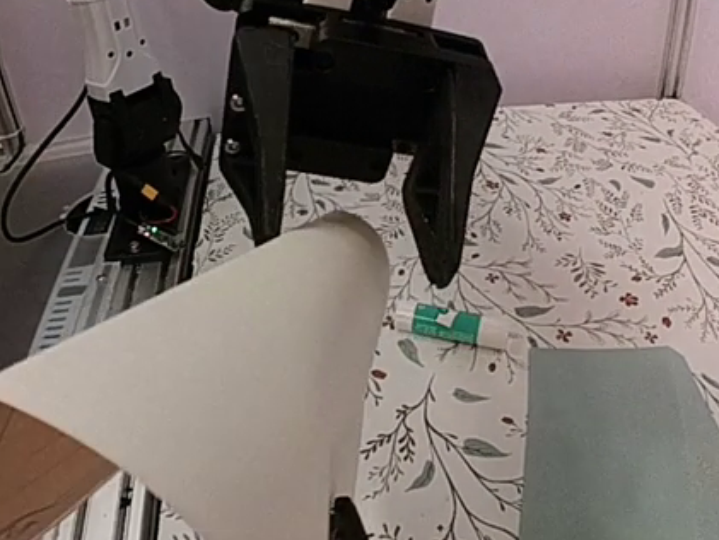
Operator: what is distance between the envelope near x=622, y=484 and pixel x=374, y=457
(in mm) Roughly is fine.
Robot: 166 mm.
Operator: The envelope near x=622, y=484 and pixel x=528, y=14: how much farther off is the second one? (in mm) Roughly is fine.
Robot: 404 mm.
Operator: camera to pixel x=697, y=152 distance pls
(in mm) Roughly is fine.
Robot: 659 mm.
